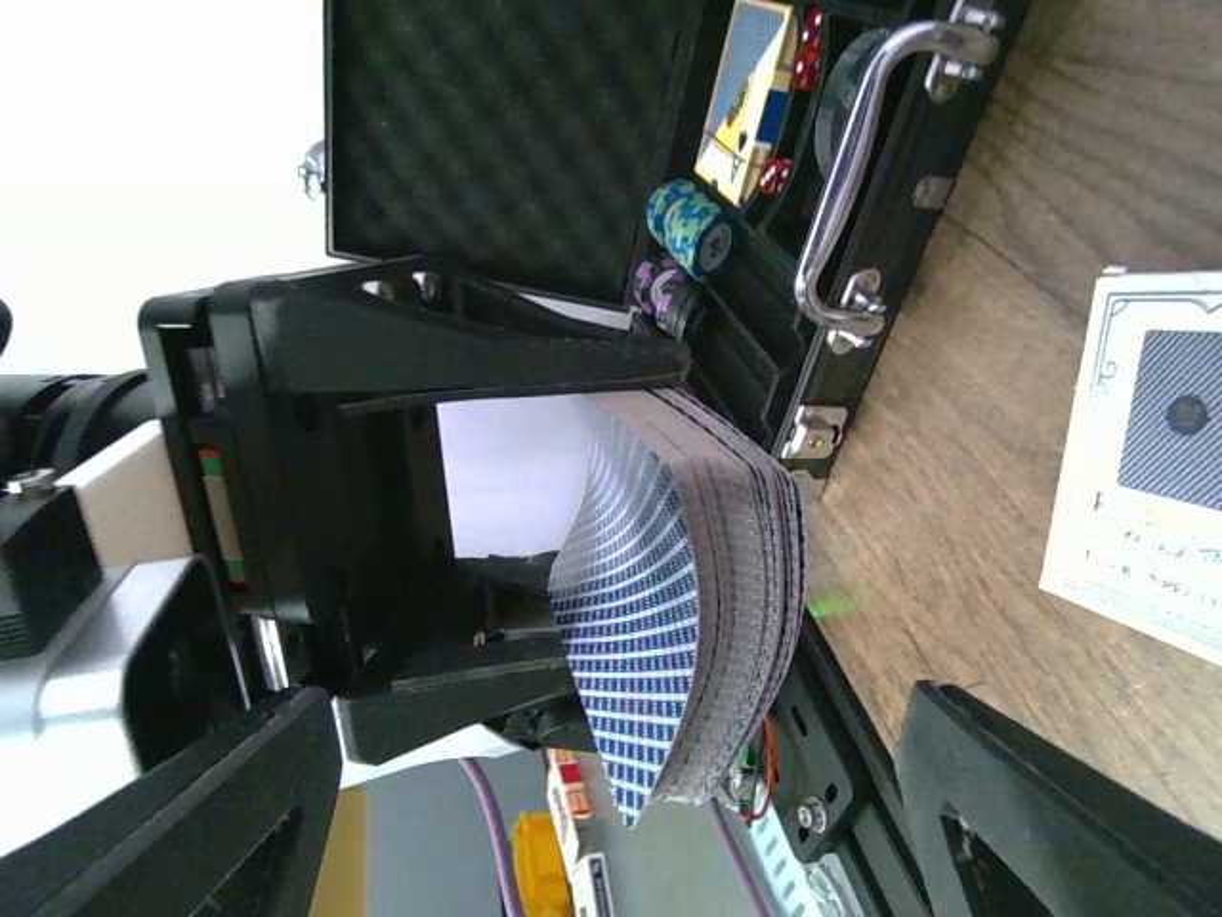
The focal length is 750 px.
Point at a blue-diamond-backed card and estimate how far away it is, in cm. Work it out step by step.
Location: (1135, 539)
Opposite edges: (1131, 276), (1131, 625)
Size in the image = 625 - 276 = 349 px
Actual size ≈ 8.9 cm
Distance = focal length * actual size / size in the image = 750 * 8.9 / 349 = 19.1 cm
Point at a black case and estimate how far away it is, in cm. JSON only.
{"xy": [503, 134], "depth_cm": 45.6}
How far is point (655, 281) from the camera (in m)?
0.455
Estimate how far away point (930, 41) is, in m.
0.227
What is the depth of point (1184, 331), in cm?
17.5
